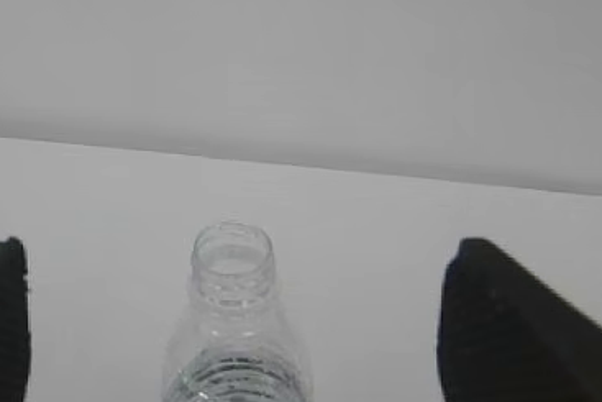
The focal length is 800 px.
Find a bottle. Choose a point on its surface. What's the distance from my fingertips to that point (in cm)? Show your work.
Where the fingertips would meet: at (228, 270), depth ≈ 12.1 cm
Bottle: at (237, 396), depth ≈ 29.8 cm
Ahead = object depth - fingertip depth = 29.8 - 12.1 = 17.7 cm
Right of the fingertips ≈ 0.1 cm
Down from the fingertips ≈ 8.3 cm
Distance = √(ahead² + right² + down²) = √(17.7² + 0.1² + 8.3²) = 19.5 cm
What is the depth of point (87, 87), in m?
0.610
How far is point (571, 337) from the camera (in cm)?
8.8
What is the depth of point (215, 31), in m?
0.561
